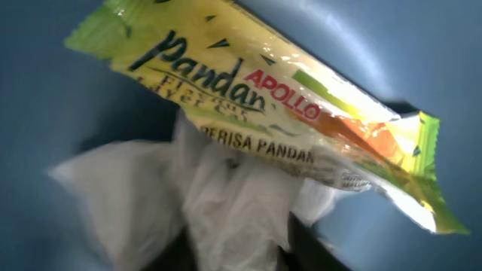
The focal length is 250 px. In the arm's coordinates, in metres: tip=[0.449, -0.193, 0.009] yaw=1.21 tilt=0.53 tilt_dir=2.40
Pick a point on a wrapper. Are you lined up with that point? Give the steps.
Wrapper: pixel (269, 102)
Spot straight below the gripper: (240, 222)
Offset right in the picture ≈ 0.007 m
Offset up in the picture ≈ 0.044 m
Picture right, in the arm's axes = (cos(yaw), sin(yaw)) = (cos(1.21), sin(1.21)) = (0.353, 0.936)
Picture up, in the arm's axes = (-sin(yaw), cos(yaw)) = (-0.936, 0.353)
Move = offset right × picture right + offset up × picture up = 0.007 × (0.353, 0.936) + 0.044 × (-0.936, 0.353) = (-0.039, 0.022) m
New position = tip + move = (0.449, -0.193) + (-0.039, 0.022) = (0.410, -0.171) m
Distance to move = √((-0.039)² + 0.022²) = 0.045 m
Lined up (within 0.02 m)? 0.045 ≥ 0.02, so no
